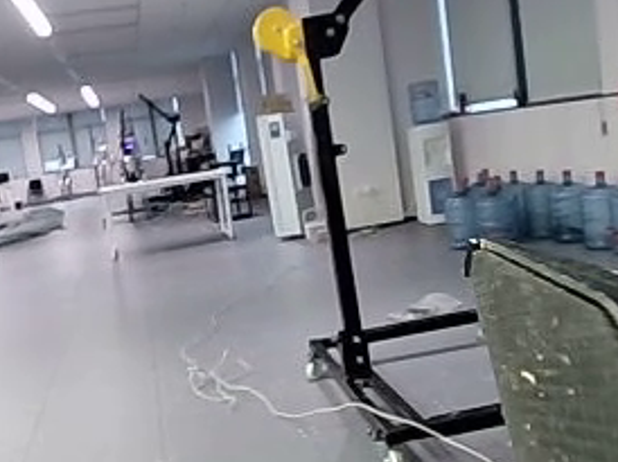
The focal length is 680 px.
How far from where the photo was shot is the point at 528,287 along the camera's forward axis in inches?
3.27

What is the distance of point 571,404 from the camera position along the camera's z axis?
75mm

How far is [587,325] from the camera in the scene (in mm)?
71

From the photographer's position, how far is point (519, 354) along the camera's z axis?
0.285ft
